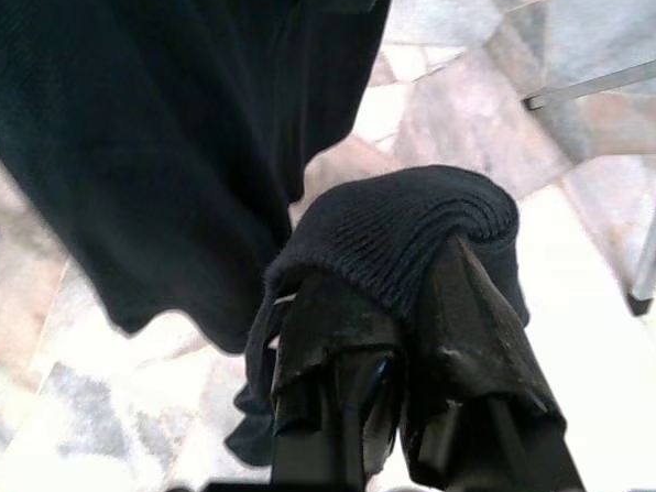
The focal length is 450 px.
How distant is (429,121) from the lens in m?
0.850

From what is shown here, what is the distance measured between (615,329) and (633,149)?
13.18 inches

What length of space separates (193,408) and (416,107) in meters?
0.661

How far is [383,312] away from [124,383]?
0.780 meters

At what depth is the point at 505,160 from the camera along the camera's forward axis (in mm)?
812

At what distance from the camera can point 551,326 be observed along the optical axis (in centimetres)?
70.4

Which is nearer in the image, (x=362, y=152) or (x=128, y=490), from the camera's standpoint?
(x=128, y=490)

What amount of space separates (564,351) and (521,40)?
0.611 meters

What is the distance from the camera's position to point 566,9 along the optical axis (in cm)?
92.4

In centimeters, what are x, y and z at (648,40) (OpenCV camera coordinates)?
(62.2, -39.9, 88.2)

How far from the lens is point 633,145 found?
808mm

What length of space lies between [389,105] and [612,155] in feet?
1.334

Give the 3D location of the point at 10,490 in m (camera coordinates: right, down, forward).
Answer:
(-0.485, 0.373, 0.696)

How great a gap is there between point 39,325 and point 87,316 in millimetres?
89

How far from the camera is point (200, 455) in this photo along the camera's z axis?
684mm

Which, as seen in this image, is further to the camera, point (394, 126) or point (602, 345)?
point (394, 126)

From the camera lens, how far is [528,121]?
0.837 m

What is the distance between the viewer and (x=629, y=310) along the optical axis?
27.69 inches

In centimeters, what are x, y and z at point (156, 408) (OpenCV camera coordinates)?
(-27.0, 25.6, 71.3)

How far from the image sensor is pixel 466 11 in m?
0.939
